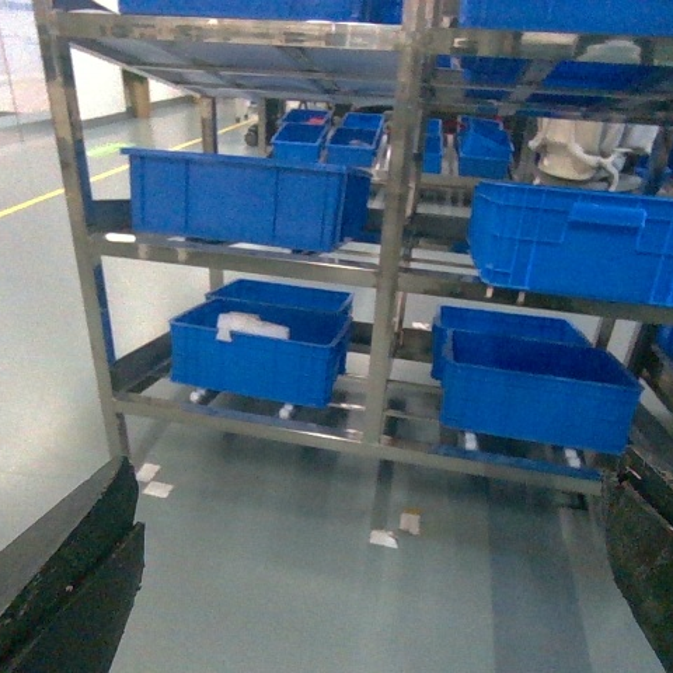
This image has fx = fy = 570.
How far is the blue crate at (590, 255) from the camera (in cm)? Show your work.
Real span ≈ 16.2 cm
Edge pixels: (586, 296), (597, 193)
Span in the image = √((597 − 586)² + (296 − 193)²) = 104 px
Depth = focal length × real span ÷ span in the image = 570 × 16.2 ÷ 104 = 88.8 cm
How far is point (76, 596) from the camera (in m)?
0.08
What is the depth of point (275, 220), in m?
1.16
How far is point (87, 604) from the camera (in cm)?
8.3
